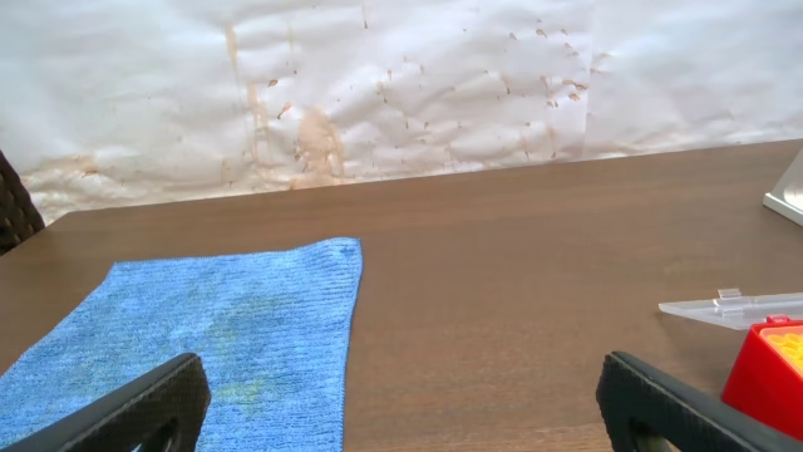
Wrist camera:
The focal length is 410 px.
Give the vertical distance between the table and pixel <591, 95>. 9.3 centimetres
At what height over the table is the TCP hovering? 16.6 centimetres
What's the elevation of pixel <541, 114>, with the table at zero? 7.4 centimetres
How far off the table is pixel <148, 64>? 19.6 centimetres
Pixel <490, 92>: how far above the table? 11.1 centimetres
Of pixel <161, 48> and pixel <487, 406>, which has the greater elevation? Pixel <161, 48>
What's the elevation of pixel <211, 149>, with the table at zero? 7.3 centimetres
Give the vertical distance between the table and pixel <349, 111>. 10.5 centimetres
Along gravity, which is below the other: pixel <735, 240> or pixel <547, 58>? Pixel <735, 240>
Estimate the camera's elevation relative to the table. 24.5 centimetres
